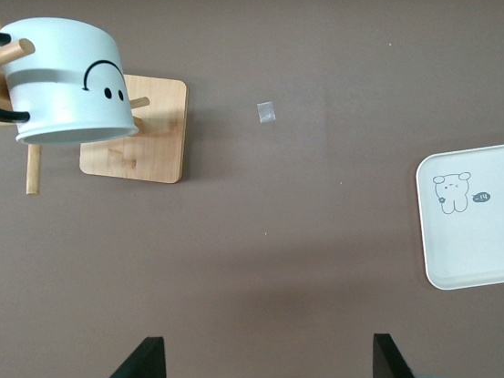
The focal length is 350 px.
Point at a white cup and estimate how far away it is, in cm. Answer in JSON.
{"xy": [68, 85], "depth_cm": 27.9}
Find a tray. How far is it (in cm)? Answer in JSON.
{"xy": [500, 206], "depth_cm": 55.6}
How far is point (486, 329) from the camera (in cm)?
57.7
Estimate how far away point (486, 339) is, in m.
0.58
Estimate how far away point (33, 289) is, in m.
0.59
